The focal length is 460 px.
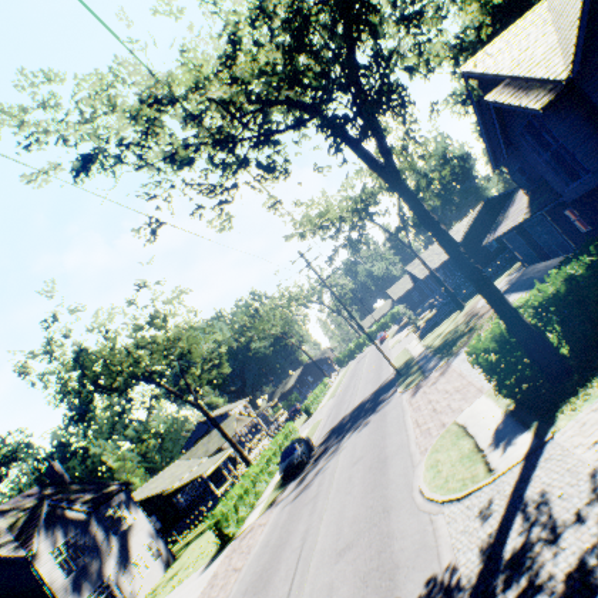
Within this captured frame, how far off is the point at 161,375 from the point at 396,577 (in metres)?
35.4

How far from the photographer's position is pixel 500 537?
8331 millimetres

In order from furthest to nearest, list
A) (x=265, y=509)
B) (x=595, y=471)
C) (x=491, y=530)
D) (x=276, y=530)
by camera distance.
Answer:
(x=265, y=509) → (x=276, y=530) → (x=491, y=530) → (x=595, y=471)

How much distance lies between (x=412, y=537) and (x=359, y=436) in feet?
49.6

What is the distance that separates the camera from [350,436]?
2801 centimetres

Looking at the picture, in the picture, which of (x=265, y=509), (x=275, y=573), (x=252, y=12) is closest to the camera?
(x=252, y=12)

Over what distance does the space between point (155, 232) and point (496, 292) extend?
10.7 metres

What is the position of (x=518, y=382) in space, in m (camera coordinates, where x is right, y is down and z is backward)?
(6.42, 2.40, -12.60)

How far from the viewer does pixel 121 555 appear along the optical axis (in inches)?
1370

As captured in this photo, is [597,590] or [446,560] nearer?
[597,590]

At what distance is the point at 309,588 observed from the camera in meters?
13.4

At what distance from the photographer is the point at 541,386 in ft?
41.3

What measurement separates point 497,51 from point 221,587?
26.9 metres

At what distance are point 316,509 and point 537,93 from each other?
19199 mm

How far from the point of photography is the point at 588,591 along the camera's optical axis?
19.3 ft

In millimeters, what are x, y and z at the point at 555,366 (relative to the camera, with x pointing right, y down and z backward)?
(7108, 1852, -11813)

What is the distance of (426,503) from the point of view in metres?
12.1

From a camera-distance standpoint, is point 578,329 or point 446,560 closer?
point 446,560

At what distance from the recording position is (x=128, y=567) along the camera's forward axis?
34.5 m

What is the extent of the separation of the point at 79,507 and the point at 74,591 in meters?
5.23

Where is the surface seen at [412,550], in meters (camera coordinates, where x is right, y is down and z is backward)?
(2.69, 5.77, -10.60)

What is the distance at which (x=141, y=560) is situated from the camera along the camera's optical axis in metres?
36.0

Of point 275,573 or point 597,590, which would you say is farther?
point 275,573
